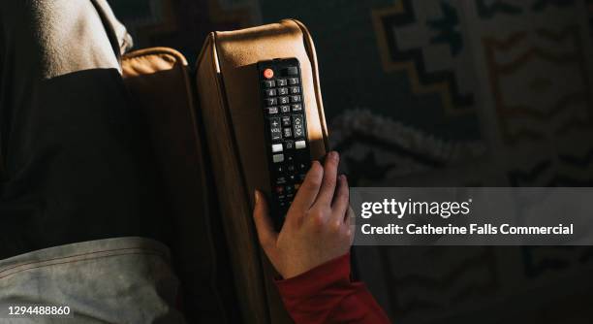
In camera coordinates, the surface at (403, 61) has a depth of 1.49 m.
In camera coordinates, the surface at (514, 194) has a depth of 1.53 m.
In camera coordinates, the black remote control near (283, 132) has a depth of 1.03 m.
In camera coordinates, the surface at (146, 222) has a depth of 1.04 m.
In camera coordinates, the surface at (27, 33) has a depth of 1.02 m.
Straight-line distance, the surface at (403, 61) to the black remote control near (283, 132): 0.52 m.
